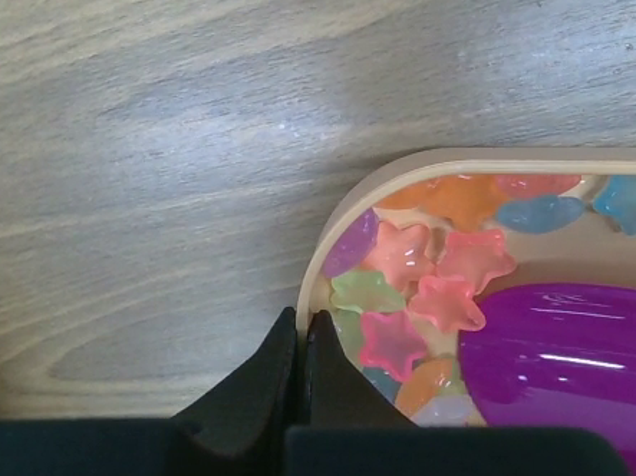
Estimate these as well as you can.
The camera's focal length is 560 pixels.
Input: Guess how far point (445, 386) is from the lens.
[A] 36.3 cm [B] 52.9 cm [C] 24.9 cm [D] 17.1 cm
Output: D
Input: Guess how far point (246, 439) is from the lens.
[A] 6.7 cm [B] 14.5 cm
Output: A
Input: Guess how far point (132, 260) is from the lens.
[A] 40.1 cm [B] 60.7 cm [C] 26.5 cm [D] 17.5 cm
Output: D
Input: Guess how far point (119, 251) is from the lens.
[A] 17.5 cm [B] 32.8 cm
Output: A
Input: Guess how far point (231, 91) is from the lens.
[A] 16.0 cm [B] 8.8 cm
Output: A
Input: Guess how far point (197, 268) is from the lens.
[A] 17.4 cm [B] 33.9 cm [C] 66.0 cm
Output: A
